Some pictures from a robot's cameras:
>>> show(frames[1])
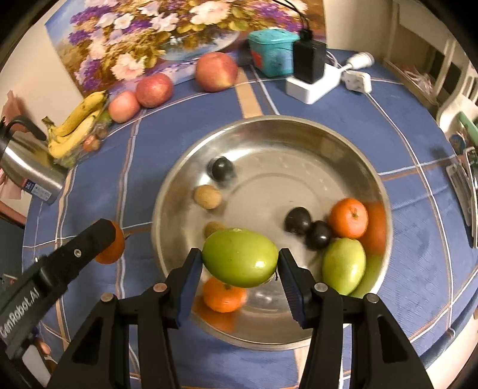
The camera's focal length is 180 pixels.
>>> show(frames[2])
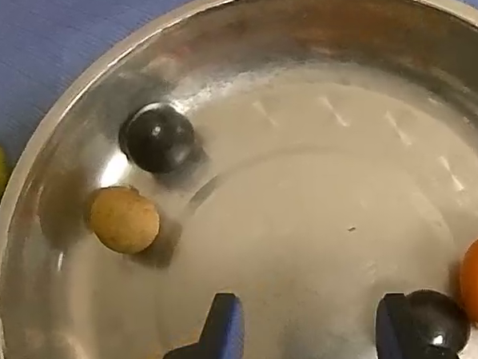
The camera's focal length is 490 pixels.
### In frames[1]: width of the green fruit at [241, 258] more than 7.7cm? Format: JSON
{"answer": false}

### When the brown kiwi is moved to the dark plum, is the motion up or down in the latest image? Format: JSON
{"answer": "up"}

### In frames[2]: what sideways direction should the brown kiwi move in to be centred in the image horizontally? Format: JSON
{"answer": "right"}

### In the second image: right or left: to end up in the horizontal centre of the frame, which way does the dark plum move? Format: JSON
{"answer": "right"}

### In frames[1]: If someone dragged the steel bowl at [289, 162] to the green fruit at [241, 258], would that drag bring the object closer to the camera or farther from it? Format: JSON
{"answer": "closer"}

